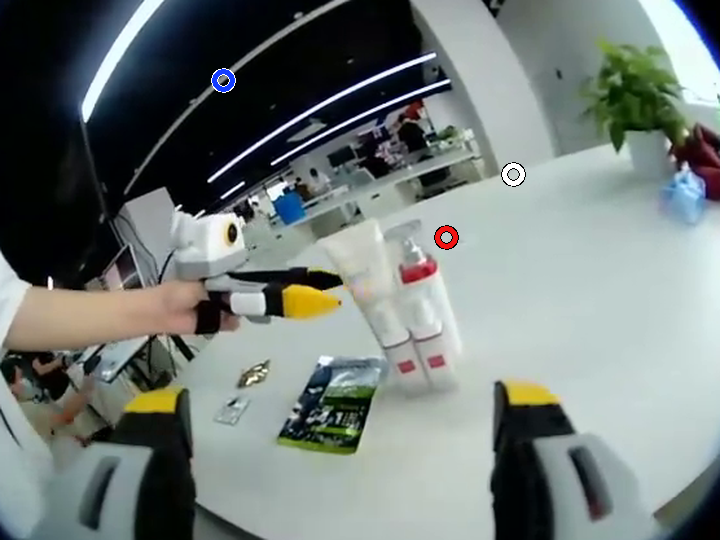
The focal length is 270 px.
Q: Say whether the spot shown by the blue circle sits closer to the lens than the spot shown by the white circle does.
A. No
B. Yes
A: A
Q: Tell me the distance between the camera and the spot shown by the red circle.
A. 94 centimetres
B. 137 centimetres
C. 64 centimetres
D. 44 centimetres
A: C
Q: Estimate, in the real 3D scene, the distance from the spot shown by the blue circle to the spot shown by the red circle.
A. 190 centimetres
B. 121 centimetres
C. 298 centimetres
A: C
